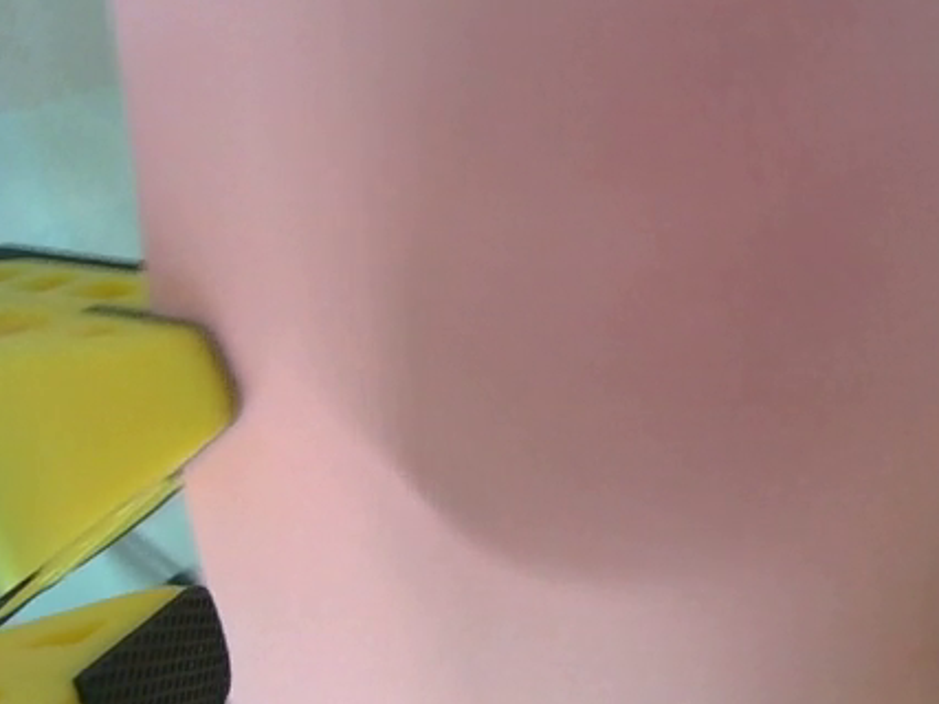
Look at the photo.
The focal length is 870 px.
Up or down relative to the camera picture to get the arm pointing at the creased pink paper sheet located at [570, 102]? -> up
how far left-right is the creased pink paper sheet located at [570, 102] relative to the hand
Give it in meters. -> left: 0.004
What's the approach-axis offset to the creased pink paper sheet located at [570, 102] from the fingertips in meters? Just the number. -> 0.020
